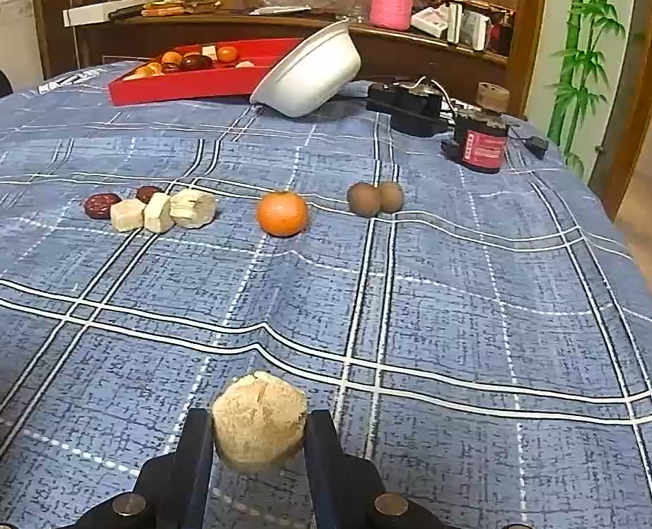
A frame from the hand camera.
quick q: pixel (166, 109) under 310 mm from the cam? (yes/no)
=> no
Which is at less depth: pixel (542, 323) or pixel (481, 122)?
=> pixel (542, 323)
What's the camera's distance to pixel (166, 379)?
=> roughly 182 mm
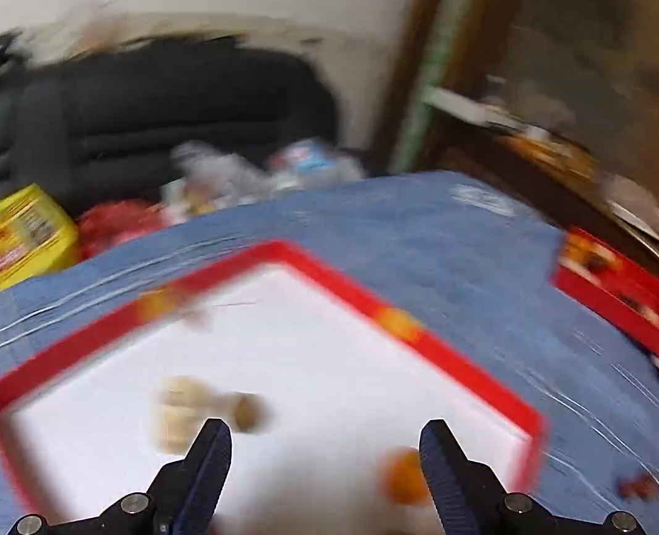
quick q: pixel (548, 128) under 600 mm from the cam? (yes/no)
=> no
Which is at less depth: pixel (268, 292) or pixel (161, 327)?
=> pixel (161, 327)
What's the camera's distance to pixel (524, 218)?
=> roughly 630 mm
